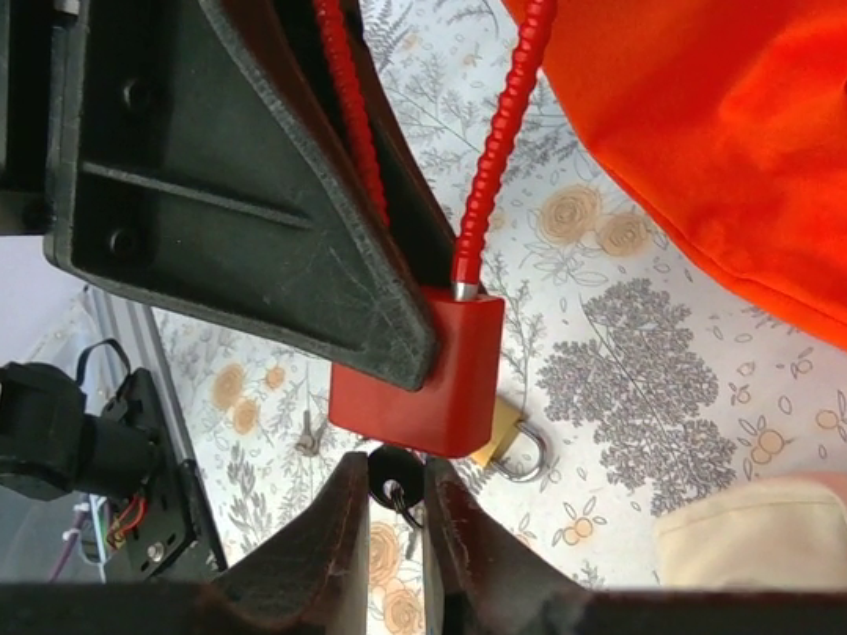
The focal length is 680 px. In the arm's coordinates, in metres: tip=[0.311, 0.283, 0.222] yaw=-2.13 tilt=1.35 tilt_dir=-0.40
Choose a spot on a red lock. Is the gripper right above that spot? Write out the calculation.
Red lock: at (436, 420)
Spot straight below the gripper: (398, 468)
Offset right in the image ≈ 0.019 m
Offset up in the image ≈ 0.002 m
Image right, in the arm's axes = (cos(yaw), sin(yaw)) = (cos(-2.13), sin(-2.13)) = (-0.531, -0.848)
Image up, in the arm's axes = (-sin(yaw), cos(yaw)) = (0.848, -0.531)
Move = offset right × image right + offset up × image up = 0.019 × (-0.531, -0.848) + 0.002 × (0.848, -0.531) = (-0.008, -0.017) m
New position = tip + move = (0.311, 0.283) + (-0.008, -0.017) = (0.303, 0.266) m
Distance to move = √((-0.008)² + (-0.017)²) = 0.019 m
Lined up (within 0.02 m)? 0.019 < 0.02, so yes
